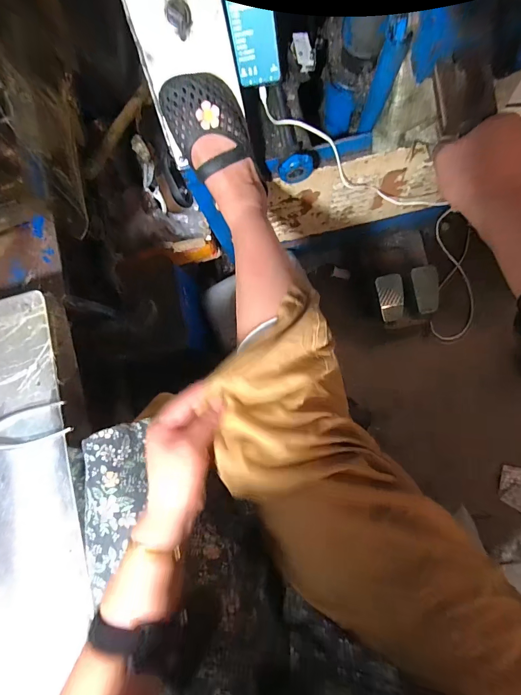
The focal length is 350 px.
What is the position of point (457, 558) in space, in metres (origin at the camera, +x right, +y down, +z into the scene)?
(0.183, 0.196, 0.327)

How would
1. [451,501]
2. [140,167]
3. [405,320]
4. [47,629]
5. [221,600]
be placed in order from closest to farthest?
[221,600] → [47,629] → [140,167] → [405,320] → [451,501]

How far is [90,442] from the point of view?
16.30 inches

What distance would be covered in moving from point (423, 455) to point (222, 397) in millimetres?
1121

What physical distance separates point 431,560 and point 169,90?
24.77 inches

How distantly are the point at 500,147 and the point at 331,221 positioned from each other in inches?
23.76

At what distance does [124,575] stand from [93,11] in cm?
108.9

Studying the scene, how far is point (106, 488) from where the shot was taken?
38.7 cm

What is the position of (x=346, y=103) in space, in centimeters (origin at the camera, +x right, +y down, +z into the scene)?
(15.5, -44.0, 63.6)

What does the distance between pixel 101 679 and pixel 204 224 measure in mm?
805

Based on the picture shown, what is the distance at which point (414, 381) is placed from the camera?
1.24m

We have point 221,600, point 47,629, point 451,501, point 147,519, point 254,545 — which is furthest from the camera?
point 451,501

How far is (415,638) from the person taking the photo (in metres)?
0.30

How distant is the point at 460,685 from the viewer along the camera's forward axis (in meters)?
0.28

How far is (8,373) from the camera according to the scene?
1.472 ft

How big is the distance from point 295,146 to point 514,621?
2.174 ft

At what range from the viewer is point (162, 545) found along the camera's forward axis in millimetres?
315

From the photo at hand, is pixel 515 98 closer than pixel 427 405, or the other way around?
pixel 515 98

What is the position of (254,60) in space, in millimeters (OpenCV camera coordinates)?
(-9, -466, 574)

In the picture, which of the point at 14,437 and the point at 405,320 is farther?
the point at 405,320

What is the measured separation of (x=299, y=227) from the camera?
87.3 centimetres

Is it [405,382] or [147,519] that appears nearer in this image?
[147,519]

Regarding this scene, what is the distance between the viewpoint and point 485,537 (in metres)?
1.11
